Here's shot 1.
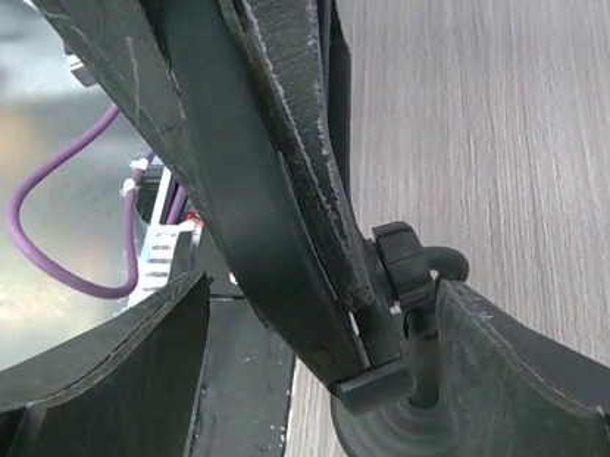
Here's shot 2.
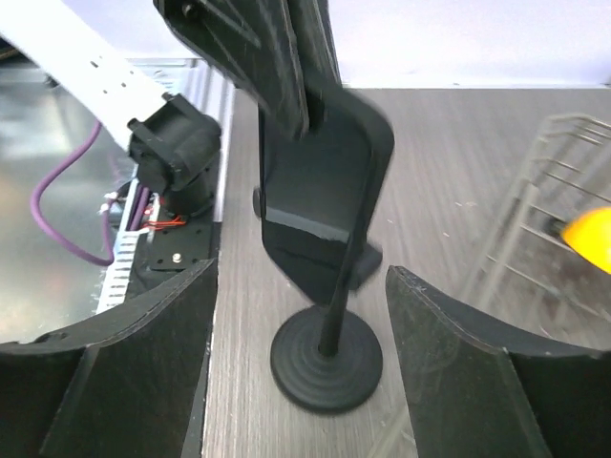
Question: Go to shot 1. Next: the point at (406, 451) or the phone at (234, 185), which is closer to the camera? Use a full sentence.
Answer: Comparing the point at (406, 451) with the phone at (234, 185), the nearer to the camera is the phone at (234, 185).

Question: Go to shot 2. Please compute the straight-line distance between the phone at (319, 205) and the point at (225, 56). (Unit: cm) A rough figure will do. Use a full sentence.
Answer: The phone at (319, 205) and the point at (225, 56) are 8 cm apart.

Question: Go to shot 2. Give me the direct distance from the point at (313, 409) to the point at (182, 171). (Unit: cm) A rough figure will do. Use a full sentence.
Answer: From the point at (313, 409) to the point at (182, 171) it is 26 cm.

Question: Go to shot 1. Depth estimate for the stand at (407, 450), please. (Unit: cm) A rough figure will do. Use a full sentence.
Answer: Looking through the camera, the stand at (407, 450) is about 34 cm away.

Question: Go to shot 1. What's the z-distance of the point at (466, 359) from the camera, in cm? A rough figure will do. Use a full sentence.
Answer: Looking through the camera, the point at (466, 359) is about 12 cm away.

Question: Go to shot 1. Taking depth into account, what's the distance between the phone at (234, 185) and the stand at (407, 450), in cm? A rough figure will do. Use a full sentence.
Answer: Between the phone at (234, 185) and the stand at (407, 450), the distance is 29 cm.

